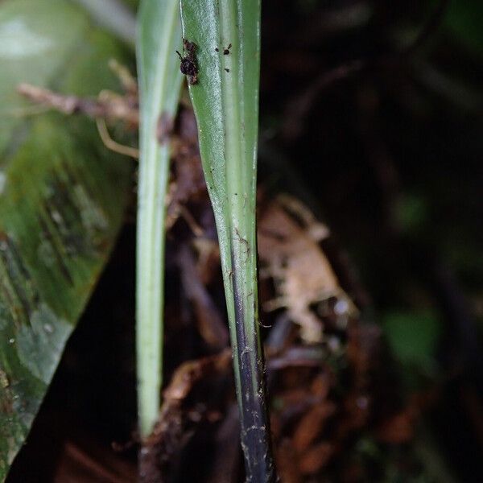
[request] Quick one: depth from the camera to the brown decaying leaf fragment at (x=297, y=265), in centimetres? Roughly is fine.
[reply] Approx. 15 cm.
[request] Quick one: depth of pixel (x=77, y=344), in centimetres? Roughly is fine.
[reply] Approx. 14 cm.
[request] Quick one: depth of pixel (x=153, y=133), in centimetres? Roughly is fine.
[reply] Approx. 12 cm.
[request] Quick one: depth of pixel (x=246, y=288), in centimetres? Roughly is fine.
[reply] Approx. 10 cm.
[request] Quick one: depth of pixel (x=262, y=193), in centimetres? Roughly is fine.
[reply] Approx. 16 cm.
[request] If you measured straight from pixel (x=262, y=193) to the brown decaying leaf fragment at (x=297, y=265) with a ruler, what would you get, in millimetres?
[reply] Approx. 18 mm.
